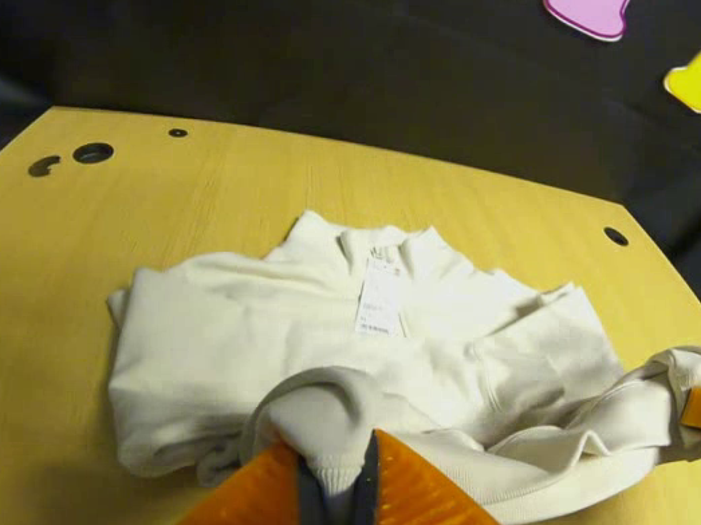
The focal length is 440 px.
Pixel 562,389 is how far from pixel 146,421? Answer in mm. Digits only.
313
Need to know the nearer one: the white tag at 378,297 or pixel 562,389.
pixel 562,389
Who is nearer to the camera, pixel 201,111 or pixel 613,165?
pixel 201,111
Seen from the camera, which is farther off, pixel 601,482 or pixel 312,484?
pixel 601,482
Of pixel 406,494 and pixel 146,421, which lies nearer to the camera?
pixel 406,494
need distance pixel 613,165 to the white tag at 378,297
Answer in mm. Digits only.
517
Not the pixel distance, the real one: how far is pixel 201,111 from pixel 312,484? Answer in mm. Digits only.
549
